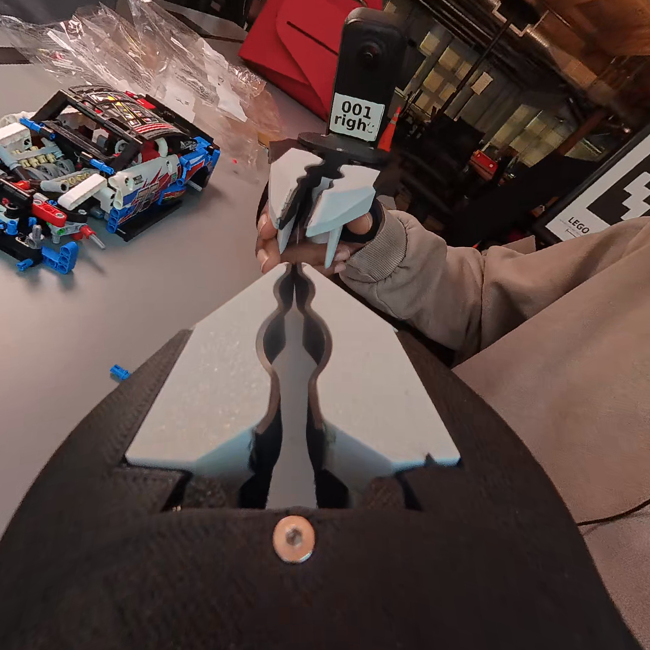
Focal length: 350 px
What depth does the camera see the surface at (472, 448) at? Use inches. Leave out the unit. 2.8
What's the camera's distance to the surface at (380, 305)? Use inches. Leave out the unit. 15.0
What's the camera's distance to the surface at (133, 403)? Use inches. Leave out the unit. 2.9
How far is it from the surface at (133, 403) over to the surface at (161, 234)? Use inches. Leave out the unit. 11.0
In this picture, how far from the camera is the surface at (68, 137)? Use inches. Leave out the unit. 9.4
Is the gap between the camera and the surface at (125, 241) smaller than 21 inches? Yep.
